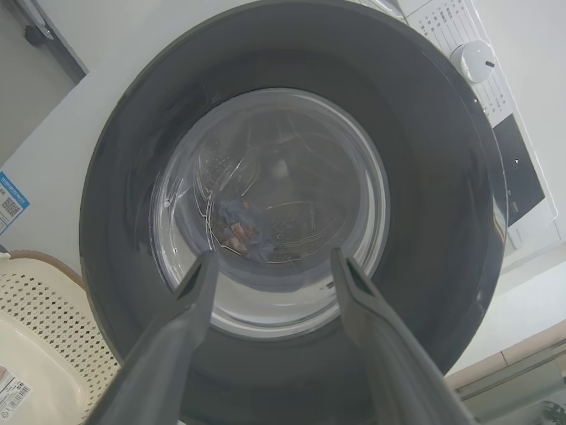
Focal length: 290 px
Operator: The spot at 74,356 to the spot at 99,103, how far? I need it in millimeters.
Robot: 418
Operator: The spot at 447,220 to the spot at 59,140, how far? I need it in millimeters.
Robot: 515
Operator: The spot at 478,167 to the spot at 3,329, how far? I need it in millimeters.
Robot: 658
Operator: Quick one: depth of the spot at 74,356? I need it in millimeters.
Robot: 454
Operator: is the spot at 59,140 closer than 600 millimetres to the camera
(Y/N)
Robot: Y.
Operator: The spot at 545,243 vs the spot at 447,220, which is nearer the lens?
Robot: spot at 447,220
